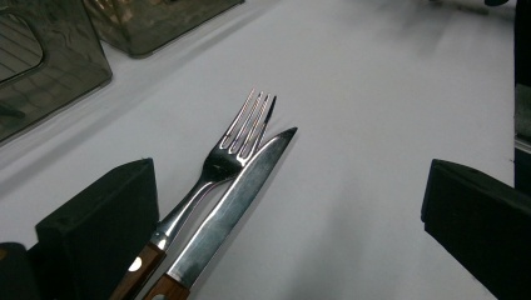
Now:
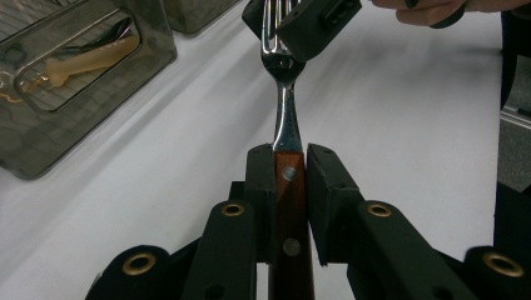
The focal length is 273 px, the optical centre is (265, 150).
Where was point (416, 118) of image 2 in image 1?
[445, 57]
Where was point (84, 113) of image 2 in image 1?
[183, 15]
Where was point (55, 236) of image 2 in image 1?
[161, 93]
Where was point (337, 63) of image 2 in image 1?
[377, 19]
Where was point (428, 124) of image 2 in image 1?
[456, 62]
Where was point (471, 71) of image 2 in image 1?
[488, 35]
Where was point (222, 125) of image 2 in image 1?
[288, 44]
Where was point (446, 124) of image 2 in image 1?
[470, 63]
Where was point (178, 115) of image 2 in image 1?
[251, 35]
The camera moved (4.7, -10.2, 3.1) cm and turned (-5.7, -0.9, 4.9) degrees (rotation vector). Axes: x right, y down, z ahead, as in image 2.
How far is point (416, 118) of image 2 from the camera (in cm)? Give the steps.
Same point in image 1: (445, 57)
Lens distortion: small
With the camera's turn undone = (445, 57) rotated by (5.7, 0.9, -4.9) degrees = (449, 8)
Disparity in y = 8 − 118 = -110 px
Pixels from centre = 8 − 150 = -142 px
Depth = (focal length × move down − pixels from centre × move ahead) ÷ disparity = (273 × (-10.2) − (-142) × 3.1) ÷ (-110) = (-2784.6 − (-440.2)) ÷ (-110) = -2344.4 ÷ (-110) = 21.3 cm
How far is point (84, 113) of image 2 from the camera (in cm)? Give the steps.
Same point in image 1: (183, 15)
Lens distortion: small
With the camera's turn undone = (183, 15) rotated by (5.7, 0.9, -4.9) degrees = (170, -12)
Disparity in y = -12 − 113 = -125 px
Pixels from centre = -12 − 150 = -162 px
Depth = (focal length × move down − pixels from centre × move ahead) ÷ disparity = (273 × (-10.2) − (-162) × 3.1) ÷ (-125) = (-2784.6 − (-502.2)) ÷ (-125) = -2282.4 ÷ (-125) = 18.3 cm
